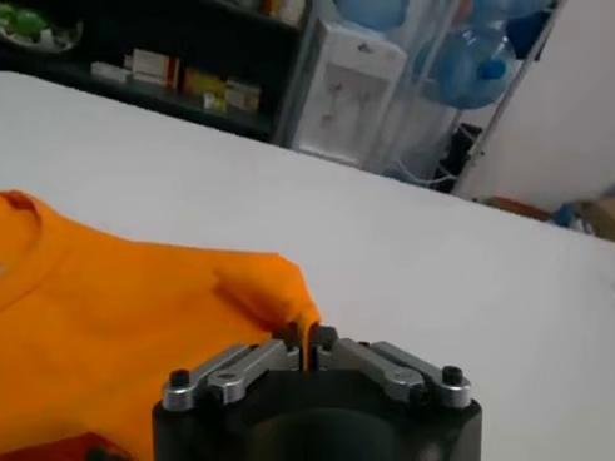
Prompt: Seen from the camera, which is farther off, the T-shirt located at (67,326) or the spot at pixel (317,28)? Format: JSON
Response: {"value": "spot at pixel (317,28)"}

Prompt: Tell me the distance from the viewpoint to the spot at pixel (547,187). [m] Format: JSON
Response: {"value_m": 2.20}

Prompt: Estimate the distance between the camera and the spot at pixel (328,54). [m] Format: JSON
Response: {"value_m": 1.39}

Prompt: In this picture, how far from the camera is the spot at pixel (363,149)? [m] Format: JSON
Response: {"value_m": 1.63}

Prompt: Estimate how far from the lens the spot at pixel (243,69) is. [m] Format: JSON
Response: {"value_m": 1.72}

